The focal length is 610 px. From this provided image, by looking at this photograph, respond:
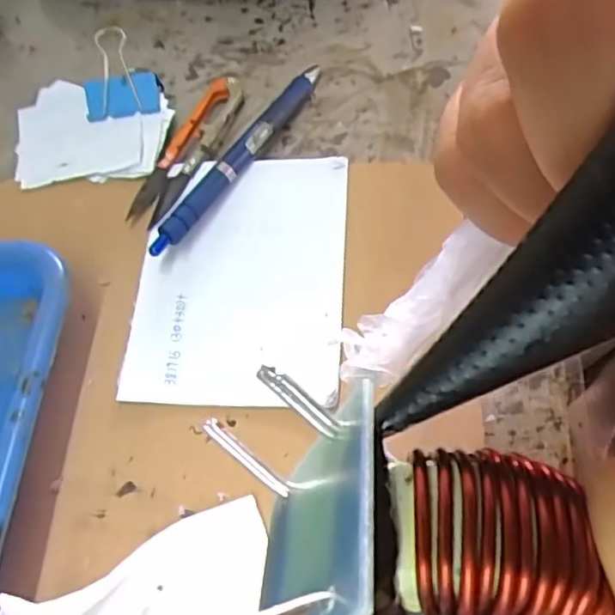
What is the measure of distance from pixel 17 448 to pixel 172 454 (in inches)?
2.30

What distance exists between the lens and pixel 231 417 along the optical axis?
258mm

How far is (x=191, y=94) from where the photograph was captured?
0.354 metres

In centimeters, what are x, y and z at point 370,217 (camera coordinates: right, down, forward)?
(3.4, -4.8, 32.5)

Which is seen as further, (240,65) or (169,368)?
(240,65)

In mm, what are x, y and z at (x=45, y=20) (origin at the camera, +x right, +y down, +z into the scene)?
(-169, -185, 394)

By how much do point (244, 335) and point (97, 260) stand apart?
8.6cm

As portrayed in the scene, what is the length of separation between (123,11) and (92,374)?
0.247m

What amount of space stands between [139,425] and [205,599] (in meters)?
0.075

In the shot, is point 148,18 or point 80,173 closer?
point 80,173

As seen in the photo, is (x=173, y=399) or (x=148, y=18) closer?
(x=173, y=399)

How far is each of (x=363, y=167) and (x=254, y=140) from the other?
0.185ft

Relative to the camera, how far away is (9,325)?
11.19 inches

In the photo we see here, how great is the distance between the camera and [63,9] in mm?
401

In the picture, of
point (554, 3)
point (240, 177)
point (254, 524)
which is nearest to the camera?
point (554, 3)

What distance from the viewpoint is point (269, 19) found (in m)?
0.371

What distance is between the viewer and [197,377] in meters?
0.266

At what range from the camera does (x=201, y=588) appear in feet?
0.746

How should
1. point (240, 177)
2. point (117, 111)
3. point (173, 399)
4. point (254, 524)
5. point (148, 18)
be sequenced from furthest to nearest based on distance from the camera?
point (148, 18)
point (117, 111)
point (240, 177)
point (173, 399)
point (254, 524)

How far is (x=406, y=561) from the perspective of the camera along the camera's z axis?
0.226ft

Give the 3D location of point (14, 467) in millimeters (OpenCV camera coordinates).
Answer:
(-108, 59, 224)

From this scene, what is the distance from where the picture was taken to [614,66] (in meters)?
0.070
